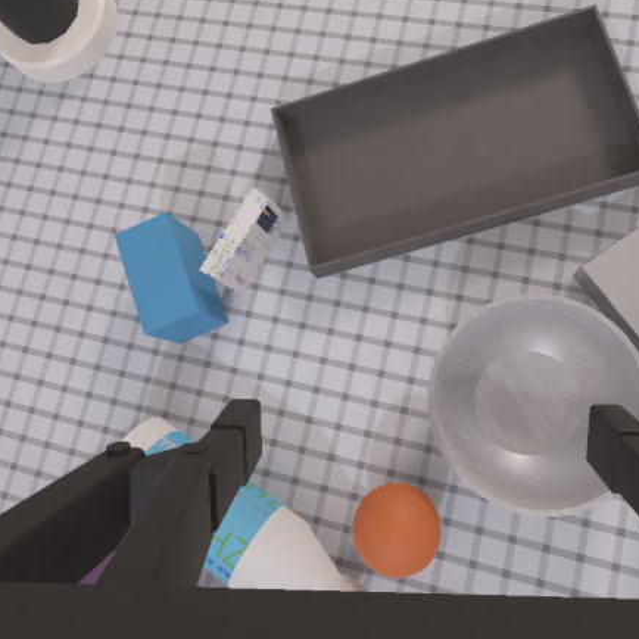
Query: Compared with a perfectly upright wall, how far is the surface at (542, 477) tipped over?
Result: 39 degrees.
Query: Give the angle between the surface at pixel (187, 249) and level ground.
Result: 90 degrees.
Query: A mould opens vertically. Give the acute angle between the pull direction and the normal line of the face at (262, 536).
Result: 31 degrees.
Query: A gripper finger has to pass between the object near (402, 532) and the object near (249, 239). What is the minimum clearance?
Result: 0.145m.
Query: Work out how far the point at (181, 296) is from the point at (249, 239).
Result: 0.051m.
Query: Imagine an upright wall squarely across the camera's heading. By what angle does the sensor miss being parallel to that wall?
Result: 74 degrees.
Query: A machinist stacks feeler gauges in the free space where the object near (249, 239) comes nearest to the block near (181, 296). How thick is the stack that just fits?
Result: 0.007m.
